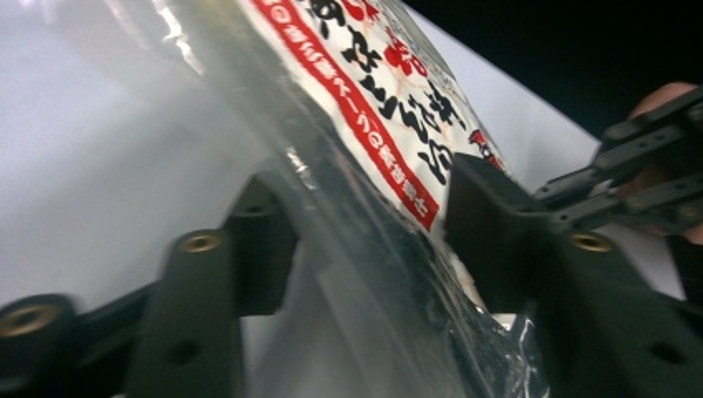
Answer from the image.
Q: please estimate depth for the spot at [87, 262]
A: 11.3 centimetres.
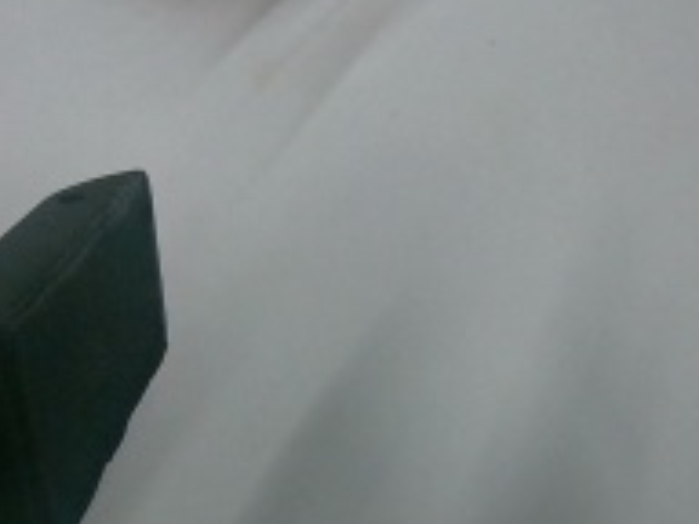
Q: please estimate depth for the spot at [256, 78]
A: 17.0 centimetres.
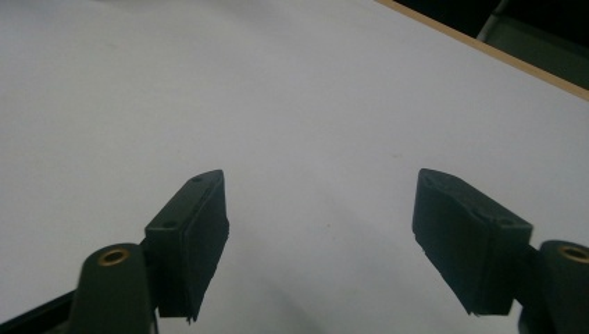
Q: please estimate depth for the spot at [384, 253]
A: 16.5 centimetres.
